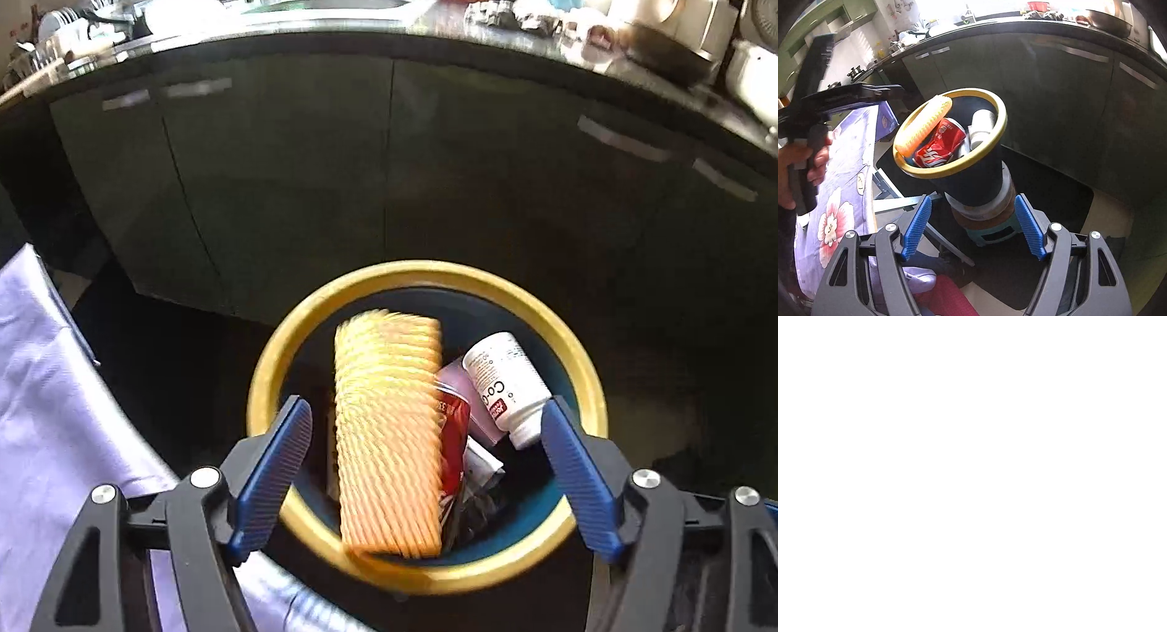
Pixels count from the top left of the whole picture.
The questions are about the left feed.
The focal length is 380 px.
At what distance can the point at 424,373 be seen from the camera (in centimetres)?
21.7

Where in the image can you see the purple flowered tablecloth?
(27,397)

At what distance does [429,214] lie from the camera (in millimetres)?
568

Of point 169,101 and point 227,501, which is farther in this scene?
point 169,101

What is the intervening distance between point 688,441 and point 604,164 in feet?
2.97

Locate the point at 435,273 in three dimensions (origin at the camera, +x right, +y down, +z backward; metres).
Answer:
(0.035, -0.033, -0.294)

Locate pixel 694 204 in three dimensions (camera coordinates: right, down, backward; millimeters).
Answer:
(450, -165, -411)

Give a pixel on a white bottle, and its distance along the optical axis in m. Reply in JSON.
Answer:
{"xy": [506, 387], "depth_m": 0.255}

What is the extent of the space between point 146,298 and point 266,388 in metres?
1.08

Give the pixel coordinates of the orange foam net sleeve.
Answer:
[390,439]

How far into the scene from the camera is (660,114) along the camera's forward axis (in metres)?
0.33

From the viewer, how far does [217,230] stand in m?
0.71

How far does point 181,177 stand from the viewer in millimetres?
608

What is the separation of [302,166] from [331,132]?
83mm

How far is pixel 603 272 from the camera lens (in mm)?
570

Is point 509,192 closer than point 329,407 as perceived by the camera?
No

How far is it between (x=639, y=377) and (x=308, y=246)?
84.0 centimetres

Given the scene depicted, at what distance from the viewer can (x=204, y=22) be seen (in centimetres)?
52.6

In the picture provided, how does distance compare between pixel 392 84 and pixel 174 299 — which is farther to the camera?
pixel 174 299

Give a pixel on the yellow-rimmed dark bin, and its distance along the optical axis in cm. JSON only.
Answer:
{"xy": [577, 378], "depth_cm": 24.2}

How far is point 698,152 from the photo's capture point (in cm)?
34.8
